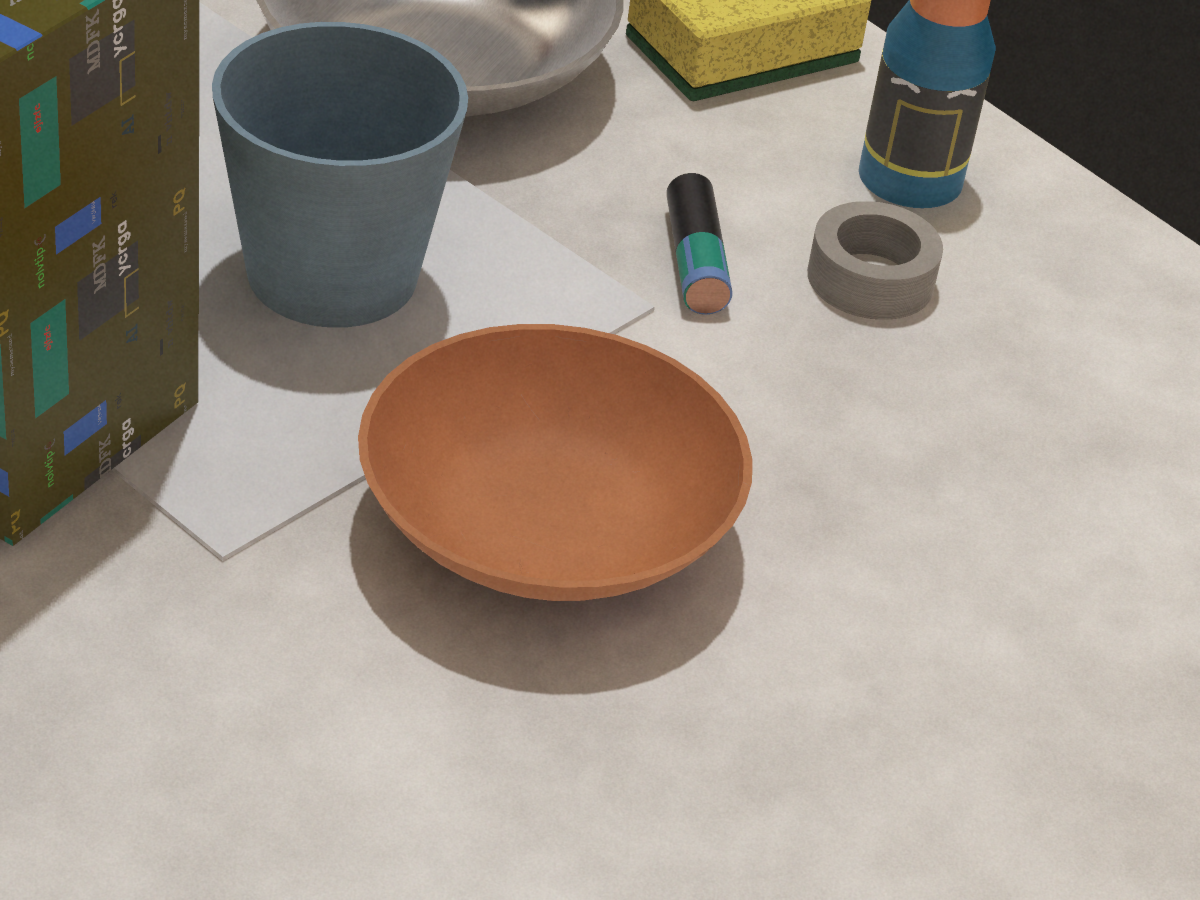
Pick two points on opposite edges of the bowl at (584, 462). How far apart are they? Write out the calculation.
Actual size ~ 12.8 cm
Endpoints: (360, 462), (751, 462)
Apparent size = 751 - 360 = 391 px
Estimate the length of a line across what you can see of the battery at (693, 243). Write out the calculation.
Actual size ~ 1.8 cm
Endpoints: (675, 247), (722, 239)
Apparent size = sqrt((722 - 675)**2 + (247 - 239)**2) = 48 px
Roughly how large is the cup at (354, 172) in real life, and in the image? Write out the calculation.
Actual size ~ 10.8 cm
Endpoints: (325, 22), (383, 318)
Apparent size = sqrt((383 - 325)**2 + (318 - 22)**2) = 302 px
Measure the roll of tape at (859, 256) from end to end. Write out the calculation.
Actual size ~ 4.8 cm
Endpoints: (812, 247), (937, 273)
Apparent size = sqrt((937 - 812)**2 + (273 - 247)**2) = 128 px
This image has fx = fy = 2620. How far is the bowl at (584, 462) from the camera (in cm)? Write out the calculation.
Depth = focal length * actual size / apparent size = 2620 * 12.8 / 391 = 85.8 cm
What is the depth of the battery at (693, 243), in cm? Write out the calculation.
Depth = focal length * actual size / apparent size = 2620 * 1.8 / 48 = 98.2 cm
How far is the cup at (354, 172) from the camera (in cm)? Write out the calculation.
Depth = focal length * actual size / apparent size = 2620 * 10.8 / 302 = 93.7 cm
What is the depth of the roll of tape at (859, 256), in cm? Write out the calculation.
Depth = focal length * actual size / apparent size = 2620 * 4.8 / 128 = 98.2 cm
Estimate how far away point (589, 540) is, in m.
0.86
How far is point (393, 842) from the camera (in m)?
0.77
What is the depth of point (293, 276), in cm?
92.2
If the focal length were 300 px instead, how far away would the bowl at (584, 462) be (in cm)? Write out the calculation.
Depth = focal length * actual size / apparent size = 300 * 12.8 / 391 = 9.8 cm
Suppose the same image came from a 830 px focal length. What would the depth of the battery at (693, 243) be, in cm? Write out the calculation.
Depth = focal length * actual size / apparent size = 830 * 1.8 / 48 = 31.1 cm
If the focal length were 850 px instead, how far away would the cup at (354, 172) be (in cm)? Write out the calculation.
Depth = focal length * actual size / apparent size = 850 * 10.8 / 302 = 30.4 cm
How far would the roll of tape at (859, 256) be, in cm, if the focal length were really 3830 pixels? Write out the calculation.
Depth = focal length * actual size / apparent size = 3830 * 4.8 / 128 = 143.6 cm
